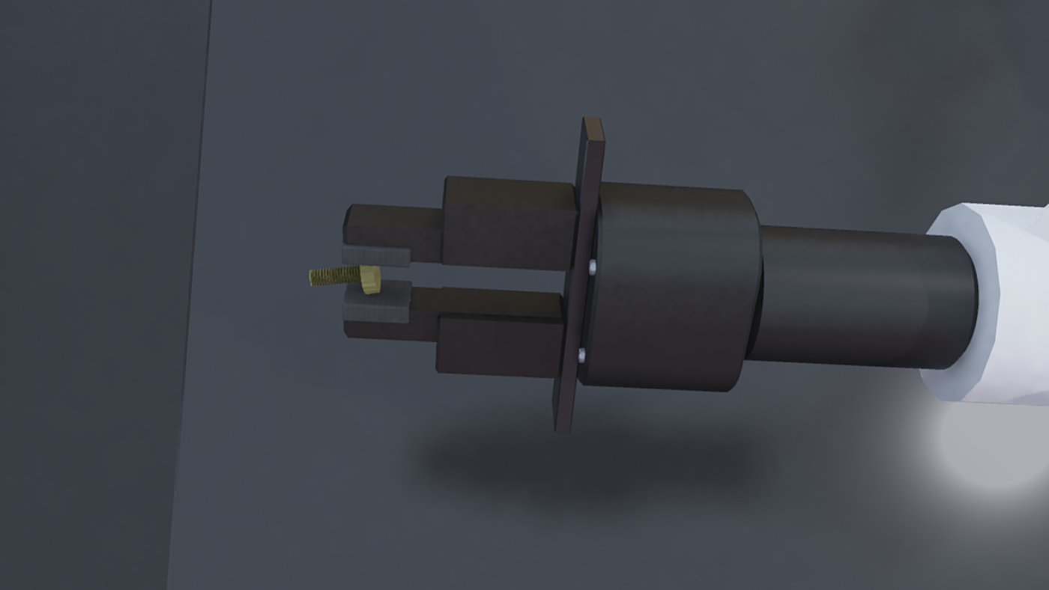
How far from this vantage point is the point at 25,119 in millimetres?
1425

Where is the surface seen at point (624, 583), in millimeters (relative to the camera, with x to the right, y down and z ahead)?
(46, 133, 507)

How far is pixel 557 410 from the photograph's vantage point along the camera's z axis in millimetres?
393

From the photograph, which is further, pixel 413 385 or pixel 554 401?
pixel 413 385

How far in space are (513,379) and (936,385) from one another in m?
0.210

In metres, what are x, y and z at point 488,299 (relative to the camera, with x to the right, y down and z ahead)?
(-0.013, 0.001, 0.382)

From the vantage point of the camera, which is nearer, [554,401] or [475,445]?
[554,401]

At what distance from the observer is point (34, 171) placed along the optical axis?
140.1cm

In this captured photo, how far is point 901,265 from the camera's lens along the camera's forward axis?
1.192ft

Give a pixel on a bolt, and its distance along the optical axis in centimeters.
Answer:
(348, 275), 37.1 centimeters

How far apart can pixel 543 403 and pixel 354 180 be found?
0.503ft

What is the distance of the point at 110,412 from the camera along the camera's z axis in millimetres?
1301

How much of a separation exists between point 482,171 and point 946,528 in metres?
0.287

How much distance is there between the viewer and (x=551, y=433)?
1.738 ft

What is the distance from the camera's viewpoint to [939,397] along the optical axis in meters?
0.391

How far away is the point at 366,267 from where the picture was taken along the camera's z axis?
36.6cm

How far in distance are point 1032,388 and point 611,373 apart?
14.0cm
